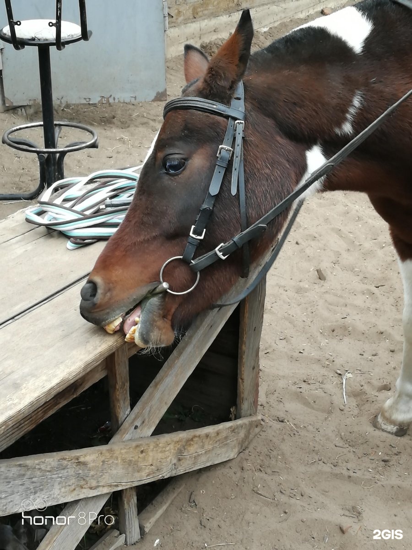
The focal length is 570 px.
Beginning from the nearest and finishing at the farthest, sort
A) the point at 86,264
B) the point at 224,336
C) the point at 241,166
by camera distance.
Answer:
the point at 241,166
the point at 86,264
the point at 224,336

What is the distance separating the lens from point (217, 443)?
2508 millimetres

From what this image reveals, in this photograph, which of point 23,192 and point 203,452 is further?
point 23,192

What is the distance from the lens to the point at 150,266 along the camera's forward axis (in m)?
1.65

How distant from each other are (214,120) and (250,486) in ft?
5.47

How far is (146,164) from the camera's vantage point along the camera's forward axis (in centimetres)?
171

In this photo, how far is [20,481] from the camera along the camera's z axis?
5.41 ft

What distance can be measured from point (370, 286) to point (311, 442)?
5.19 ft

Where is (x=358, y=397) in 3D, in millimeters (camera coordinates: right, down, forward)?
(846, 679, 3145)

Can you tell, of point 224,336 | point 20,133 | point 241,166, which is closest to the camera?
point 241,166

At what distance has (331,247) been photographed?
4.44m

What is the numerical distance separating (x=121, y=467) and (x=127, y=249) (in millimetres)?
836

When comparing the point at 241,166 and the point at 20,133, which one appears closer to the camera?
the point at 241,166

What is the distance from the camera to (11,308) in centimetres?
188

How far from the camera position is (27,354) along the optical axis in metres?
1.67

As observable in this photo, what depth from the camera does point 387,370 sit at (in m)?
3.34

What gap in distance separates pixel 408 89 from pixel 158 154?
884 millimetres

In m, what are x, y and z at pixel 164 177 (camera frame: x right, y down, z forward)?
(-0.12, -0.29, 1.67)

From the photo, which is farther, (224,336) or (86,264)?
(224,336)

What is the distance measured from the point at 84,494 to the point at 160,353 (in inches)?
37.8

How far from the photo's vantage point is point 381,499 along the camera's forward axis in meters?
2.51

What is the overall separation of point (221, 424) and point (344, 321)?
1.49 meters

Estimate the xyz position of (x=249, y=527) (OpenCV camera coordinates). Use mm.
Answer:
(179, 1046, 2352)
